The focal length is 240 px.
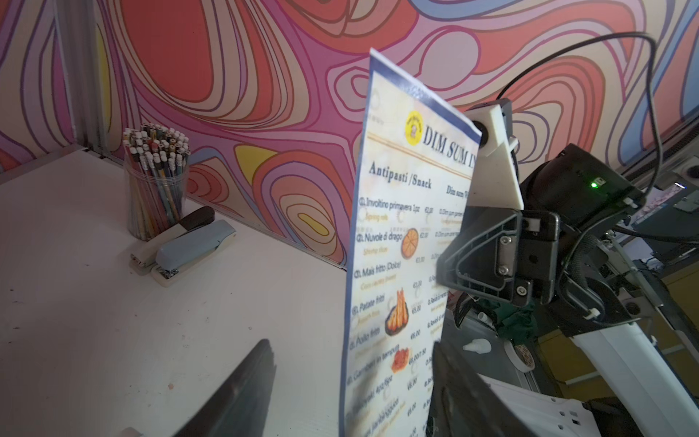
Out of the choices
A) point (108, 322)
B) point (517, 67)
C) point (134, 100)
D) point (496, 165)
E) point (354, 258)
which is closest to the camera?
point (354, 258)

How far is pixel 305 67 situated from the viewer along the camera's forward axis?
433 millimetres

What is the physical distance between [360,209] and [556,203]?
9.28 inches

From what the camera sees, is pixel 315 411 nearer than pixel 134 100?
Yes

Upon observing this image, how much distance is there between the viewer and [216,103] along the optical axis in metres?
0.483

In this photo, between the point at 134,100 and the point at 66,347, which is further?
the point at 134,100

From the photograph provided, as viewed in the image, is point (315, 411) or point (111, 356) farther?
point (315, 411)

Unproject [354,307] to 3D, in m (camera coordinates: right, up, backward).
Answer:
(0.001, -0.036, -0.103)

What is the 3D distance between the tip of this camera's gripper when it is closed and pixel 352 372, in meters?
0.021

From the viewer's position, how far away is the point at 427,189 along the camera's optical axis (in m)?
0.132

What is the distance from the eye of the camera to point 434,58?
40.9 cm

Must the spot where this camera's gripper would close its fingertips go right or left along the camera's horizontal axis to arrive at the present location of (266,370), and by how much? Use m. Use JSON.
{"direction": "left", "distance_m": 0.031}

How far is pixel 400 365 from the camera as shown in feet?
0.464

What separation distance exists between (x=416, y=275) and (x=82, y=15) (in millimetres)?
663

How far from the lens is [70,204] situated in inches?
16.79

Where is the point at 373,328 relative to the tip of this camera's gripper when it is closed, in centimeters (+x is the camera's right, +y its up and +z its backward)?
(1.1, 0.0, -2.1)

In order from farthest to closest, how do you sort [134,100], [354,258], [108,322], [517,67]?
[134,100] > [517,67] > [108,322] > [354,258]

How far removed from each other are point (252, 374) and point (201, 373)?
1.290 ft

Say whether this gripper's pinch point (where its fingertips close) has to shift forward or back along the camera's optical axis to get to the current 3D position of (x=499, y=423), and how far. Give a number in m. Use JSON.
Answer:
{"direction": "back", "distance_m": 0.036}

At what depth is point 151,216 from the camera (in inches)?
16.65

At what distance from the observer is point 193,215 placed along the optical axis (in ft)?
1.538

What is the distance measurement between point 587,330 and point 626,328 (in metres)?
0.033

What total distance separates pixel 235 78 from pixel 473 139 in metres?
0.458

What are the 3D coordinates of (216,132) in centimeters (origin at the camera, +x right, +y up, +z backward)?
(-28.6, 16.5, -51.7)

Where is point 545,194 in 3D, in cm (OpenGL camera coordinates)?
(19.0, 1.9, -23.8)

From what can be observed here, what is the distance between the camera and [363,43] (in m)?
0.404

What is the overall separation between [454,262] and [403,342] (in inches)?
2.36
